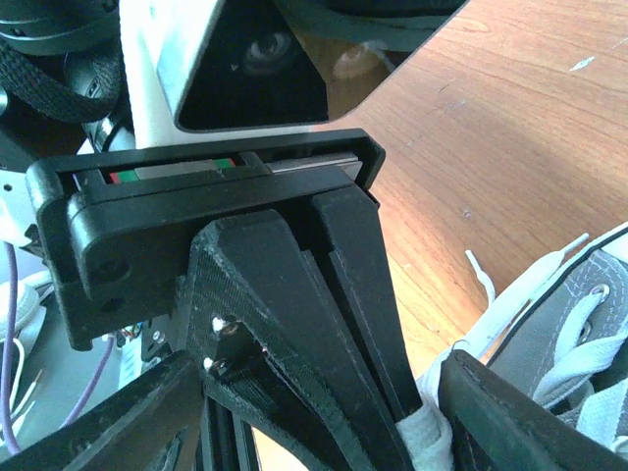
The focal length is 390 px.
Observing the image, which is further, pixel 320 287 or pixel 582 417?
pixel 582 417

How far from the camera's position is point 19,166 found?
173 mm

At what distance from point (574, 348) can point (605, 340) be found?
12mm

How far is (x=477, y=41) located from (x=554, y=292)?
0.815ft

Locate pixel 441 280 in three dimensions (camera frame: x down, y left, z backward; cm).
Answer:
(2.7, -7.6, -23.1)

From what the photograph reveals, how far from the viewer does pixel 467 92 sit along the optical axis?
298mm

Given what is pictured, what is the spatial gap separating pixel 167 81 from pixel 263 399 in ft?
0.27

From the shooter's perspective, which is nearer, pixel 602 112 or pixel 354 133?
pixel 354 133

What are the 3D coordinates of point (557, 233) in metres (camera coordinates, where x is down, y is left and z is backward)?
(-0.001, -0.129, -0.202)

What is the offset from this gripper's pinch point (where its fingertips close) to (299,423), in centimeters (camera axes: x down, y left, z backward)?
(1.5, 0.5, -0.4)

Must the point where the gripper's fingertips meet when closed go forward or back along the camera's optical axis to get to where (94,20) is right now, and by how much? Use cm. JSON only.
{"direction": "forward", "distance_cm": 1.8}

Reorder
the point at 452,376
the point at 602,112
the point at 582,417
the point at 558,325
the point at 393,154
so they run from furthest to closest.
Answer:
the point at 393,154 → the point at 602,112 → the point at 558,325 → the point at 582,417 → the point at 452,376

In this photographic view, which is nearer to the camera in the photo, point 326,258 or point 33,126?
point 326,258

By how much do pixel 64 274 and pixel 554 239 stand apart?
0.711ft

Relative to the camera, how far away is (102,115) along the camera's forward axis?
0.12 meters

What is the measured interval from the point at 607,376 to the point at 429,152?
20.0 cm

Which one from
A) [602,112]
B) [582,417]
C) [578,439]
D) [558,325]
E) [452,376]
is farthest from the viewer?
[602,112]

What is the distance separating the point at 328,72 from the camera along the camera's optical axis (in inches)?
2.71

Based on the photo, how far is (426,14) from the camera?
0.06m

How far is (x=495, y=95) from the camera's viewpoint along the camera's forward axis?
0.28m

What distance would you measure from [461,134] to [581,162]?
8.5 cm

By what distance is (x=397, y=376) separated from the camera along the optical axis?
86 millimetres

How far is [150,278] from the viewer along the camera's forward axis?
8.6cm

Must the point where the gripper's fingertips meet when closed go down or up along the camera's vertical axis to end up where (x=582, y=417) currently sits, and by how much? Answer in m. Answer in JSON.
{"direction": "down", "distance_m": 0.020}

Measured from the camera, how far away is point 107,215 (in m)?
0.07

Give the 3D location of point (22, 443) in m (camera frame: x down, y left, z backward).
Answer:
(0.265, 0.372, -0.485)

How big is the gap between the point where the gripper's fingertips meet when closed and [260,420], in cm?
2.3
